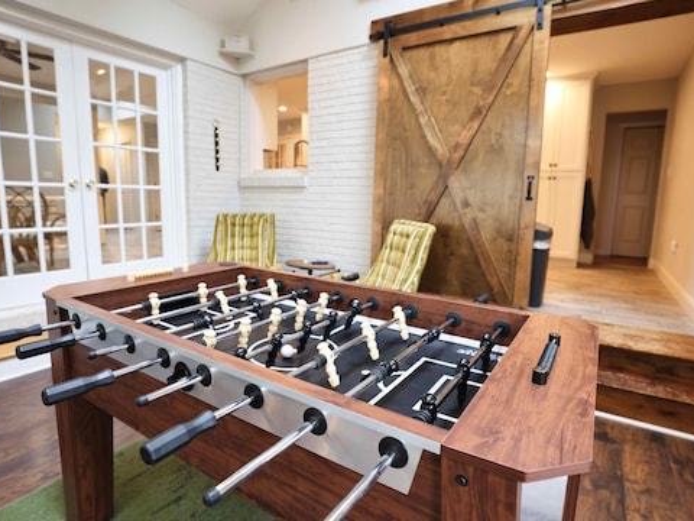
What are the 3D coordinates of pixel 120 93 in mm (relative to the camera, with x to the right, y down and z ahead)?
(-1901, -1403, 3382)

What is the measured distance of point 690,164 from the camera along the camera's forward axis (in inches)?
139

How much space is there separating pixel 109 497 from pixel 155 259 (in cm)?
265

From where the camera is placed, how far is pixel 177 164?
379 cm

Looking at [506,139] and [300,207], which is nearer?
[506,139]

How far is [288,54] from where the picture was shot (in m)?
3.70

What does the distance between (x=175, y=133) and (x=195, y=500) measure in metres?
3.19

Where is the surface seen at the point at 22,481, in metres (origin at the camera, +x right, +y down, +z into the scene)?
(-1.32, 0.90, 1.65)

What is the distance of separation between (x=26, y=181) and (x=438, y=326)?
3082mm

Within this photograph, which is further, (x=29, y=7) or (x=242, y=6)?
(x=242, y=6)

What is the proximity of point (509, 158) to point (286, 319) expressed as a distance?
202cm

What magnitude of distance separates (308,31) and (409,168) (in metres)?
1.63

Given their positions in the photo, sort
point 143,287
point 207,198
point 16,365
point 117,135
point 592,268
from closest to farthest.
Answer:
1. point 143,287
2. point 16,365
3. point 117,135
4. point 207,198
5. point 592,268

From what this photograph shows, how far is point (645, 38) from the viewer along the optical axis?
367cm

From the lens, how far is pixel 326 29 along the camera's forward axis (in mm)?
3425

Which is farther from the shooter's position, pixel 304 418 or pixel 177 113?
pixel 177 113

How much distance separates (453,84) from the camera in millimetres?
2806

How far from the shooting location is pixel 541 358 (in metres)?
0.83

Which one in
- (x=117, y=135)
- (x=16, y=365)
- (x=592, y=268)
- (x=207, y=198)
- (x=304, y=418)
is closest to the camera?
(x=304, y=418)

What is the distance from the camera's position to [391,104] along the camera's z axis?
3.06m

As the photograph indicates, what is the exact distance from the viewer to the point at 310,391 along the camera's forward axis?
70 cm

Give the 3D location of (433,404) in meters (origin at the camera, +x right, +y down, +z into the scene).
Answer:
(0.16, 0.26, 0.73)

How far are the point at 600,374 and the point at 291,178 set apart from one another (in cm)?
288
